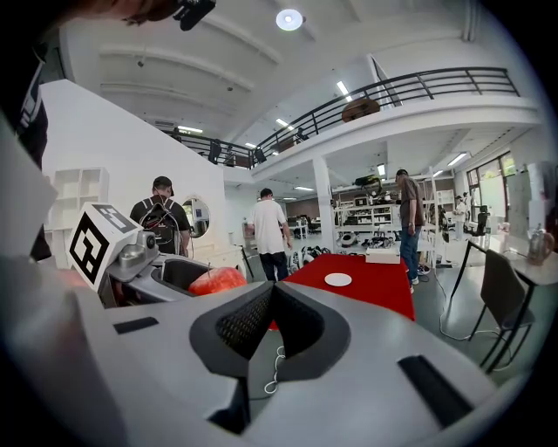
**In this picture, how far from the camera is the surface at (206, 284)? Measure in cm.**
approximately 13.3cm

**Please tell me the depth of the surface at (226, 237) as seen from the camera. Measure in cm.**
approximately 205.5cm

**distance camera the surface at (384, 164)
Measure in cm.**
approximately 291.8cm

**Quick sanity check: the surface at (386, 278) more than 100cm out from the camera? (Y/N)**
N

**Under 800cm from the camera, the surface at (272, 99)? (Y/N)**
Y

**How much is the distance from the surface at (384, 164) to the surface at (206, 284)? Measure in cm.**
approximately 440.4cm

